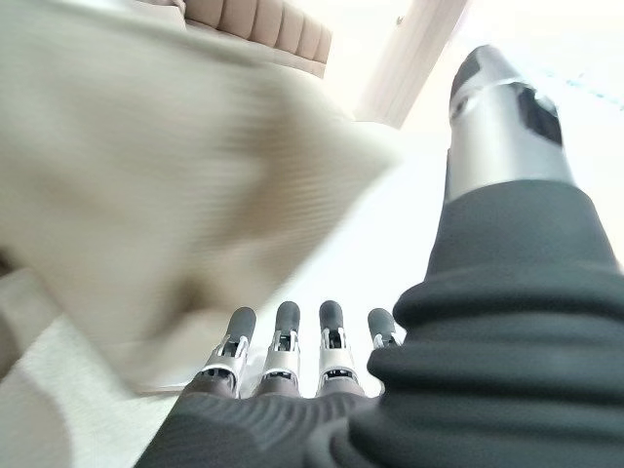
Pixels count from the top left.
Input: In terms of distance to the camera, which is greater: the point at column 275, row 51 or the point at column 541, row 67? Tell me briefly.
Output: My answer is the point at column 541, row 67.
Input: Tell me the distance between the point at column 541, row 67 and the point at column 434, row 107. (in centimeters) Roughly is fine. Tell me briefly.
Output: The distance is about 67 cm.
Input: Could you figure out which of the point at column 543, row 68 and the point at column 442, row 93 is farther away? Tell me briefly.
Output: My answer is the point at column 442, row 93.
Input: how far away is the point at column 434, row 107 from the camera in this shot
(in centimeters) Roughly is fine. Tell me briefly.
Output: The camera is 237 cm from the point at column 434, row 107.
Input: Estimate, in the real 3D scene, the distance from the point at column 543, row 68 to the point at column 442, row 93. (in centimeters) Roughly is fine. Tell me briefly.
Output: It's about 61 cm.
